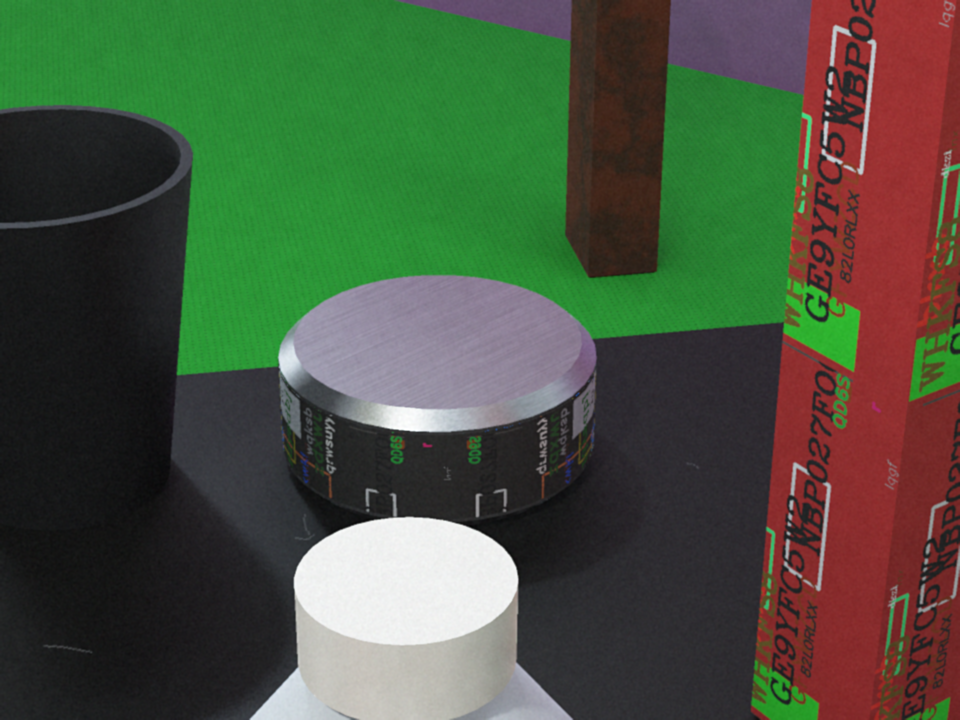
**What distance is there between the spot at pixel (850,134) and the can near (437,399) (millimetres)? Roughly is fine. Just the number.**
164

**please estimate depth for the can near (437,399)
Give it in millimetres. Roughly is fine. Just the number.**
513

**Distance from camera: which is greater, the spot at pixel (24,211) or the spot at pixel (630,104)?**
spot at pixel (630,104)

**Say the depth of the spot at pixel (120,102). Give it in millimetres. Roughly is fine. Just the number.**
3400

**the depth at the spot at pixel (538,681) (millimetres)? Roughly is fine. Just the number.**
468

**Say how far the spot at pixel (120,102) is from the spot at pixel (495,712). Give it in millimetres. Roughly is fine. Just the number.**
3220

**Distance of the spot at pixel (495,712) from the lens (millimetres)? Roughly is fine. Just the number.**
274

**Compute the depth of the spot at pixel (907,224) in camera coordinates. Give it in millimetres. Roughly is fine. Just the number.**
374

